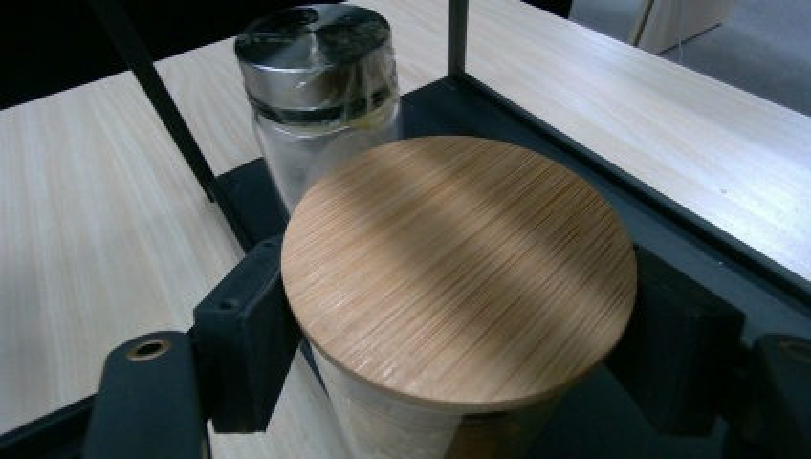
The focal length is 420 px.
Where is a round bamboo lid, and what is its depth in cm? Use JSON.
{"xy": [460, 262], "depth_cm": 7.3}
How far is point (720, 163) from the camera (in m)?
0.356
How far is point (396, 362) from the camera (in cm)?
6.1
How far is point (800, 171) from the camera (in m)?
0.345
